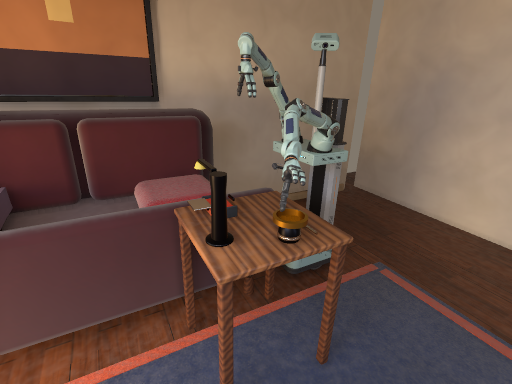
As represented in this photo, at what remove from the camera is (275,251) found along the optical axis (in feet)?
3.59

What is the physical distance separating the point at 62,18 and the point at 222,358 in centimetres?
244.6

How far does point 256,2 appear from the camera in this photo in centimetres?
263.5

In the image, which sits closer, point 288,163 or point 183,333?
point 288,163

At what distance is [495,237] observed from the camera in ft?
9.05

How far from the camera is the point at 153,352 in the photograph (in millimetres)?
1515

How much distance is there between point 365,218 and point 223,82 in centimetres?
217.1

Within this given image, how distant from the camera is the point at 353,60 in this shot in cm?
341.4

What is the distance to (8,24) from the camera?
1.86m

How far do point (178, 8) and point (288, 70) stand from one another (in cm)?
124.6

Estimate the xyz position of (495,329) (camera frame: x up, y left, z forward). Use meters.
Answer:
(-0.878, -1.529, 1.764)

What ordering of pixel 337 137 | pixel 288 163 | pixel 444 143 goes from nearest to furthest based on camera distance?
pixel 288 163 → pixel 337 137 → pixel 444 143

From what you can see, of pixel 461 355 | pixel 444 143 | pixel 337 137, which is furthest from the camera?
pixel 444 143

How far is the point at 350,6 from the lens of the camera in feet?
10.31

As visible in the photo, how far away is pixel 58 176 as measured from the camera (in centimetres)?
176.9

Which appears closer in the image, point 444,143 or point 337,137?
point 337,137

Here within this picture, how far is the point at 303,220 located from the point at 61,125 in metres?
1.61

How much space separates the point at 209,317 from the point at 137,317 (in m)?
0.46

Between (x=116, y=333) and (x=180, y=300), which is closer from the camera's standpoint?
(x=116, y=333)

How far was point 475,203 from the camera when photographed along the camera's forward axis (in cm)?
286.8

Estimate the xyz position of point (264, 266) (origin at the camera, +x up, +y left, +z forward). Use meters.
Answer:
(-0.273, -0.031, 1.012)

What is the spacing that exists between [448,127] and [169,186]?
2969mm

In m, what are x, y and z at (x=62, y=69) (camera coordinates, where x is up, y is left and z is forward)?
(0.920, 1.453, 2.075)
